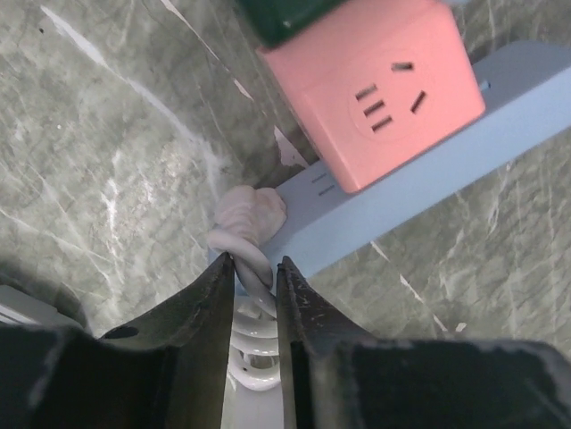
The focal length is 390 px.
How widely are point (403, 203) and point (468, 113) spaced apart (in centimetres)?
4.1

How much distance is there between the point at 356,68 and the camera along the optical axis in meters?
0.127

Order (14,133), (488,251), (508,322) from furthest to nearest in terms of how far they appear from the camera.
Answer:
(508,322)
(488,251)
(14,133)

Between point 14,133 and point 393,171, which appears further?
point 14,133

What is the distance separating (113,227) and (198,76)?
88 millimetres

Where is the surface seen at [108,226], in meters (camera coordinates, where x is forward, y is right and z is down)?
(0.196, -0.092, 0.006)

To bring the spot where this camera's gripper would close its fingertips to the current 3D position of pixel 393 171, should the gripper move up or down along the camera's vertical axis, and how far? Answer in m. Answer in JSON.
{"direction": "up", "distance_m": 0.035}

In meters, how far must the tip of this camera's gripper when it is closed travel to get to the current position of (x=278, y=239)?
0.018

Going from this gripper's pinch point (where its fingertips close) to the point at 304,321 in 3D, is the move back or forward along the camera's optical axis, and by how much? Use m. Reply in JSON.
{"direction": "back", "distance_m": 0.065}

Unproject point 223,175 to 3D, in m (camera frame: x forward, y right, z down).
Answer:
(0.196, -0.032, -0.020)

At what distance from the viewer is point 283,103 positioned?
0.189 m

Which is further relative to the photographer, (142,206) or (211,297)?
(142,206)

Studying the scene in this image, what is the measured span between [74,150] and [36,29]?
53 millimetres

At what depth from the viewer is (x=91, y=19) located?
0.164 meters

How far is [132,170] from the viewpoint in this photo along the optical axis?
188mm

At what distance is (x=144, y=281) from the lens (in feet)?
0.687

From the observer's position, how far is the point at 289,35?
0.118 meters

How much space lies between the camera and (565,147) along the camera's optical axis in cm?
21.9

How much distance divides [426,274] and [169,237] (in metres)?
0.152

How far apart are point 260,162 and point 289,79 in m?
0.074

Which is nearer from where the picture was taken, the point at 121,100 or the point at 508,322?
the point at 121,100

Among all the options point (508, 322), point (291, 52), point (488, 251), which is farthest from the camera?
point (508, 322)

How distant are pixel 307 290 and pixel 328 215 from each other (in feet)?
0.183

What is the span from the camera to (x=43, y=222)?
0.190 m

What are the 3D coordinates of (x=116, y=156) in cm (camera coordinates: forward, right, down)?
(18.5, -8.3, -2.8)

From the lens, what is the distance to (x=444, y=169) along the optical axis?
155 millimetres

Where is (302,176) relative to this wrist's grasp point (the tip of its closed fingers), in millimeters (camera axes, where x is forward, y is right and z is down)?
(33, 19, -36)
